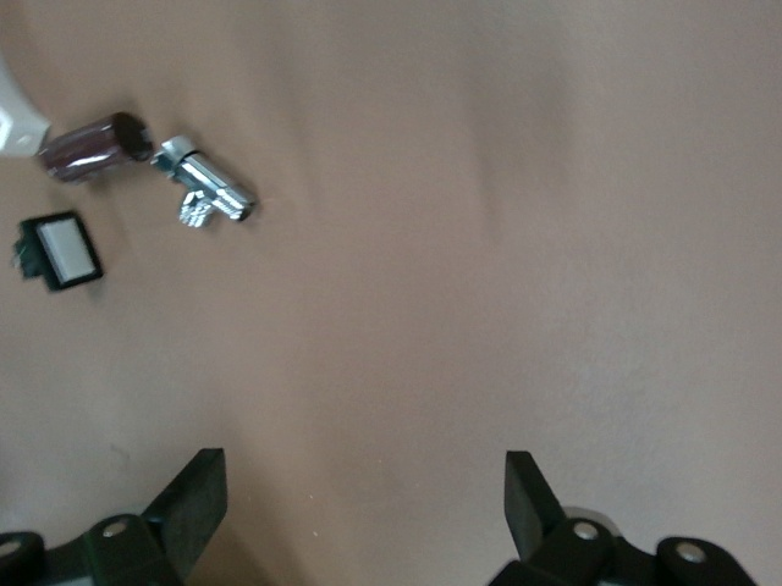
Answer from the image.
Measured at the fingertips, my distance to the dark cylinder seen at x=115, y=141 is 24.2 centimeters.
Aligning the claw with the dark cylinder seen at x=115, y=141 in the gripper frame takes 15.2 centimeters left and 14.4 centimeters up.
